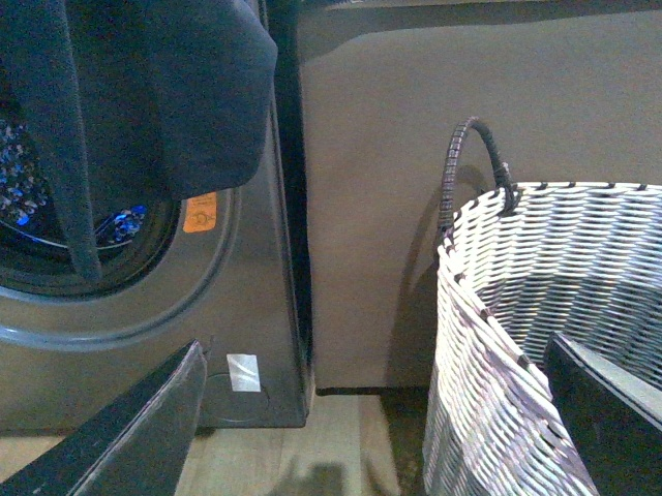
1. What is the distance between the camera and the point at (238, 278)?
roughly 50.5 cm
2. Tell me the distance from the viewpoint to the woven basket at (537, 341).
roughly 56.2 cm
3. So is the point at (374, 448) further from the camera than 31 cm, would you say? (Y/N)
Y
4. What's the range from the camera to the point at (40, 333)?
roughly 56.7 cm
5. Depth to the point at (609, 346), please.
roughly 54.1 cm
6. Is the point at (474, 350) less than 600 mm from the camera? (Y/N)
Y
